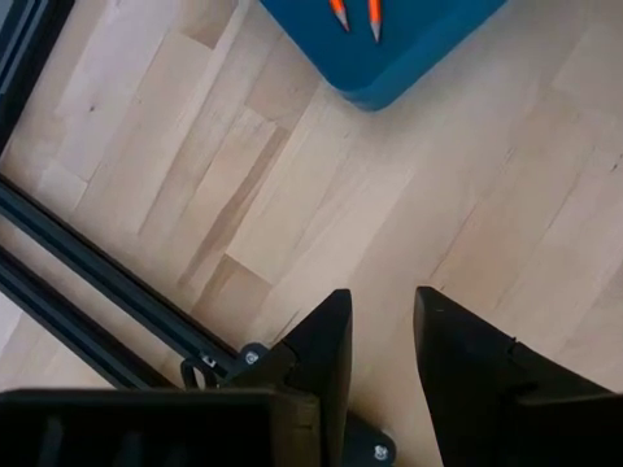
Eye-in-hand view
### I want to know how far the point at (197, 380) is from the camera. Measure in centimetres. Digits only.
32.4

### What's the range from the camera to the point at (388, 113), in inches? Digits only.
11.7

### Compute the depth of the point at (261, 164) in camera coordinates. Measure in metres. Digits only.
0.326

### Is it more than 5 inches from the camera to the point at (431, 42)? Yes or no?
Yes.

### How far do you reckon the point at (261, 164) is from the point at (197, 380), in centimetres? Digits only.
17.3

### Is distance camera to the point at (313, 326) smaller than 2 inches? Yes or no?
No.

